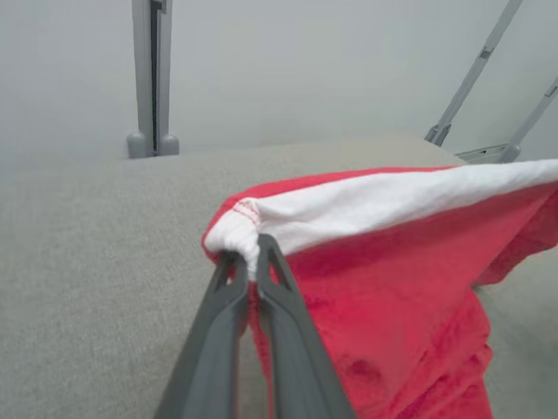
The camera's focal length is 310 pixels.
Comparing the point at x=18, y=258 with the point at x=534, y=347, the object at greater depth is the point at x=534, y=347.
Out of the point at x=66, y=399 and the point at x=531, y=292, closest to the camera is the point at x=66, y=399.
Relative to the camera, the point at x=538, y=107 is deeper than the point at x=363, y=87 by 29.6 cm.
